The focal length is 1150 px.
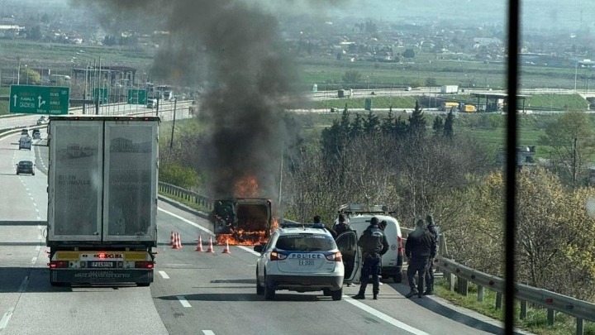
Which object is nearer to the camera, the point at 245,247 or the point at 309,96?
the point at 245,247

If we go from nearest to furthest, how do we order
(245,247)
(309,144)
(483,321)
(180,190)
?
1. (483,321)
2. (245,247)
3. (180,190)
4. (309,144)

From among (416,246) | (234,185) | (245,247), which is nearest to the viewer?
(416,246)

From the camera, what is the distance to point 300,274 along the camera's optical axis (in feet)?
67.2

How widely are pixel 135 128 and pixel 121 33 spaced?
31283 mm

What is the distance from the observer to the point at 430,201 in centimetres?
6694

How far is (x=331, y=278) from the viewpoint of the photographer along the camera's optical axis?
20547 mm

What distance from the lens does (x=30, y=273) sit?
25.7m

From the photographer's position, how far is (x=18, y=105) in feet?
233

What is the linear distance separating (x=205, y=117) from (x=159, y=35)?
448 cm

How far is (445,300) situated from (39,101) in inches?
2109

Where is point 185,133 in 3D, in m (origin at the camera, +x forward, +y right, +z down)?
(77.56, -7.53, -2.28)

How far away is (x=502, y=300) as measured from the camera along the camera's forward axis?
19453 millimetres

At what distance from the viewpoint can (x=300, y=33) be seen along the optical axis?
5597cm

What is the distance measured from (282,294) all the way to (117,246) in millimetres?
3279

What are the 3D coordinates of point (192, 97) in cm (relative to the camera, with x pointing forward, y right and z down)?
(5394, -493, -329)

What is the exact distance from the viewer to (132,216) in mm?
22203

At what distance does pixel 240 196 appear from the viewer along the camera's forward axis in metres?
44.4

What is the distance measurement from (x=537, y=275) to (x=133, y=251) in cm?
2789

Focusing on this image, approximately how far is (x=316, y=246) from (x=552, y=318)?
5143mm

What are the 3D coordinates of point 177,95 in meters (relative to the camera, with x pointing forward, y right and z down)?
(58.97, -6.15, -3.68)

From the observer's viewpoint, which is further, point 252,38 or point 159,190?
point 159,190

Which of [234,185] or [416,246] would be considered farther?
[234,185]
